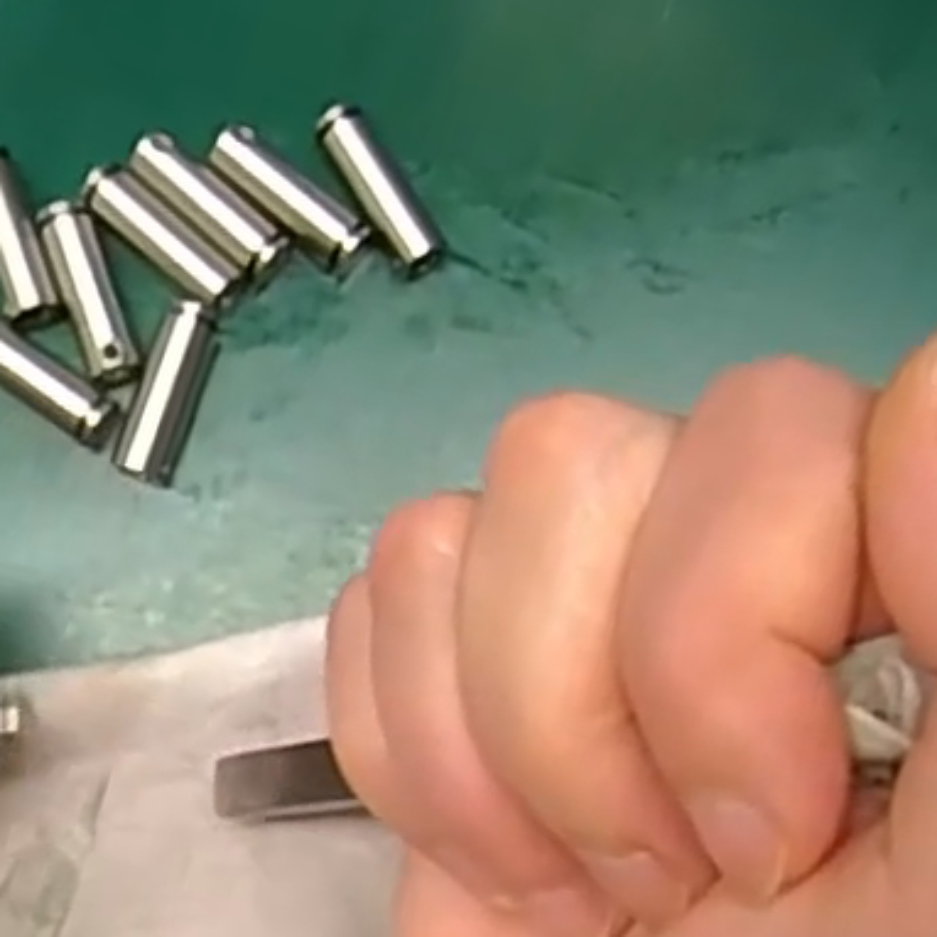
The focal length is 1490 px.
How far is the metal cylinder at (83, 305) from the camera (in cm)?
20.5
